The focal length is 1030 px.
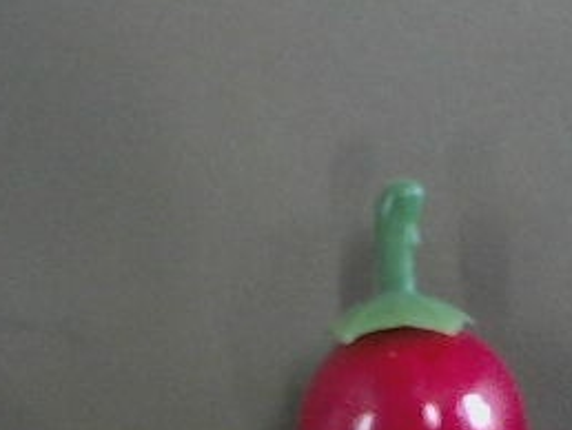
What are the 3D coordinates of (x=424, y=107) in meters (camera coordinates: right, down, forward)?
(0.021, -0.017, 0.158)

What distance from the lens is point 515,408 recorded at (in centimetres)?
14.3

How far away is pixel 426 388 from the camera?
0.444ft

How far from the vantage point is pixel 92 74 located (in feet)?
0.529

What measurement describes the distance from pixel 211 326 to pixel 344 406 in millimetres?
32

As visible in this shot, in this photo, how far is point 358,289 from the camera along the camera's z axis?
161mm

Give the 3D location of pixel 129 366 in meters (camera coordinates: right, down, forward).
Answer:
(-0.024, 0.023, 0.164)

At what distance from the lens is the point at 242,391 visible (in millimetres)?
163

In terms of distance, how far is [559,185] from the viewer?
6.21 inches

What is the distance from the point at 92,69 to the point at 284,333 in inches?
1.99

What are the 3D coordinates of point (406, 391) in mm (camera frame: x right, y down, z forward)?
(16, 23, 135)

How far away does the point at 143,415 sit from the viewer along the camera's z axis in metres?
0.165

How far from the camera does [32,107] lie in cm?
16.2

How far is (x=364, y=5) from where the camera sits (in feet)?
0.517

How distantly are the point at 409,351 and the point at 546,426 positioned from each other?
0.036 m

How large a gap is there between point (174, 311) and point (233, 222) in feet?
0.054

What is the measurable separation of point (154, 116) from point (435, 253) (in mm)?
49
